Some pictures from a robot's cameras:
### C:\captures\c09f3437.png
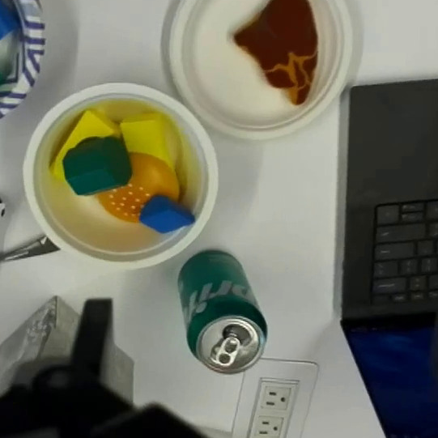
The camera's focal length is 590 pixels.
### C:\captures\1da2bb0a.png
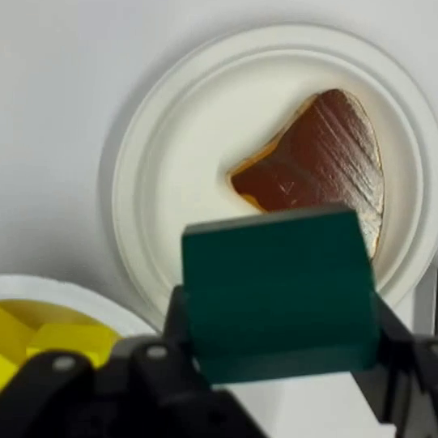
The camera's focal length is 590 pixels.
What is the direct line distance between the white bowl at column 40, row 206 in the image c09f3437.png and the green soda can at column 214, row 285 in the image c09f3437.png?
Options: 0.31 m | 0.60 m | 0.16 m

0.16 m

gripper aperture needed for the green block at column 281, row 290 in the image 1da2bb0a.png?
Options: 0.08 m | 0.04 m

0.04 m

